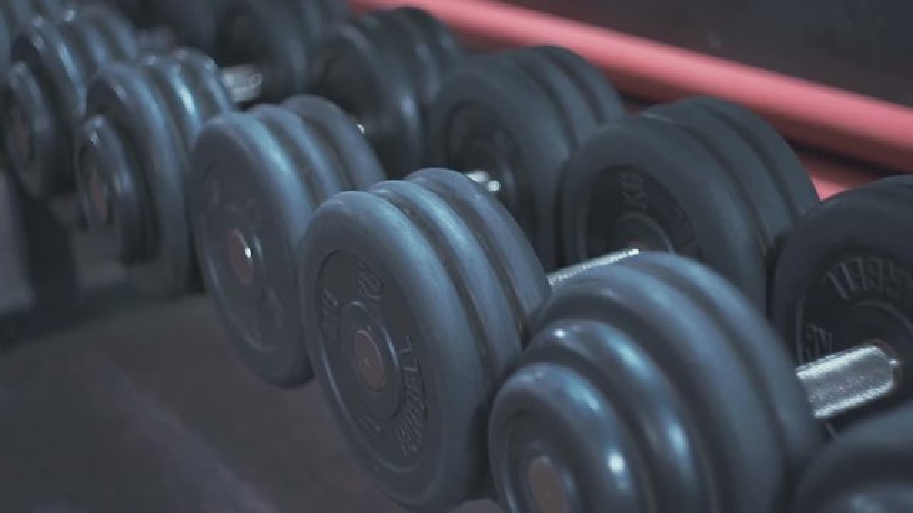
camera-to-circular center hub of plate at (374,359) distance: 1.21 m
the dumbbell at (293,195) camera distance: 1.31 m
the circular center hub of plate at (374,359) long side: 0.15 m
